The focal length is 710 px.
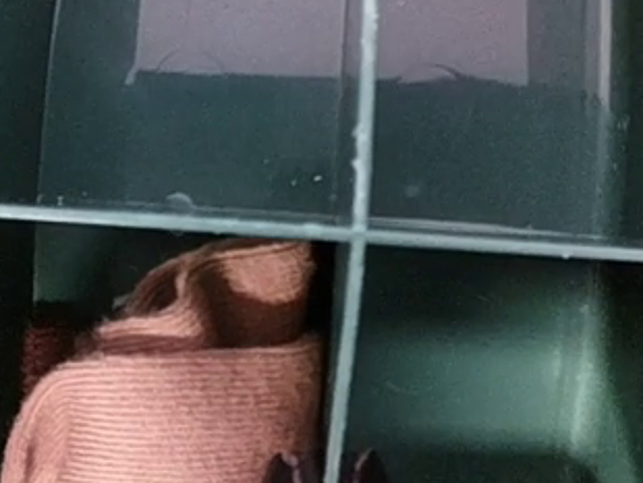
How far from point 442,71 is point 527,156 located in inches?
1.11

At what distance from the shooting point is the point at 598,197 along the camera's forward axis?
0.160 metres

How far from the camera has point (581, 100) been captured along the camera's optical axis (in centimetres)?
16.2

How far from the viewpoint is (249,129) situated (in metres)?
0.160

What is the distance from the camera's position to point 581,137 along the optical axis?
6.36 inches

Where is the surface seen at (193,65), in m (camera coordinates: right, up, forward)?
(-0.029, 0.041, 0.159)

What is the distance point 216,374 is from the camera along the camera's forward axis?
0.091 m

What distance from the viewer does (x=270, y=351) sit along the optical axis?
0.093m

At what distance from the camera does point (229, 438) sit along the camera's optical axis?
91 millimetres

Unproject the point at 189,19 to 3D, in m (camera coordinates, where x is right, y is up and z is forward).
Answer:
(-0.031, 0.051, 0.158)

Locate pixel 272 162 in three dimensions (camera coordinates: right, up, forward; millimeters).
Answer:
(-11, 18, 159)

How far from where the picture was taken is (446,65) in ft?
0.528

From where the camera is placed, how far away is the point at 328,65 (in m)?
0.161
